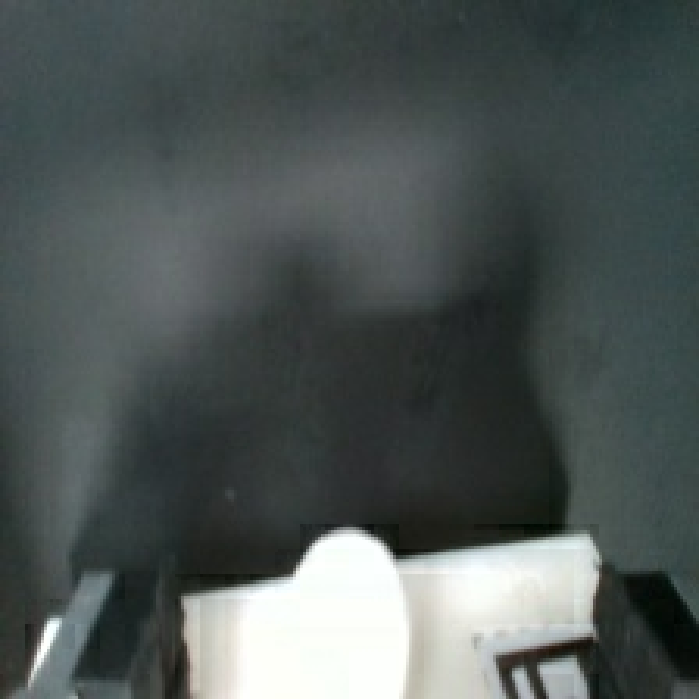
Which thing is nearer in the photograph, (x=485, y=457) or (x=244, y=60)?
(x=244, y=60)

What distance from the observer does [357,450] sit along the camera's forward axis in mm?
102

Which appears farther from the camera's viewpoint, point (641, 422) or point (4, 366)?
point (641, 422)

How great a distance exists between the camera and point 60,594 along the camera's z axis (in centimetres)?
10.0

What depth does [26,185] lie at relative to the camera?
8.0cm

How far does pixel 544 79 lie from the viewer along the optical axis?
3.47 inches

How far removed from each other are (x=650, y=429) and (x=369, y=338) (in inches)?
2.63

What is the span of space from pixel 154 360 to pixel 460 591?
0.198 feet

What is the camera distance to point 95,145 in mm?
80

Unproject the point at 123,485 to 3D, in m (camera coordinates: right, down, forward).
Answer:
(-0.045, 0.015, 0.096)

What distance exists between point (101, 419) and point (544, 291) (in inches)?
3.40

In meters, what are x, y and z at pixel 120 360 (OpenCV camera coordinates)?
(-0.042, 0.002, 0.089)

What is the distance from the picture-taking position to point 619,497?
116 millimetres

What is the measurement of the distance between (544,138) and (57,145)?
3.28 inches

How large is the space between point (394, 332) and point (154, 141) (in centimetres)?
4.7

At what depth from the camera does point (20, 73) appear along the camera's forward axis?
0.076 meters

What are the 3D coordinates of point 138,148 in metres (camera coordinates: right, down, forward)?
(-0.035, -0.018, 0.081)

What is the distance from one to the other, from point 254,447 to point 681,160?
0.294 ft

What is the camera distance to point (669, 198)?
0.098 m

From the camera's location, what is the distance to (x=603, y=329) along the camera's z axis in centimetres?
10.3
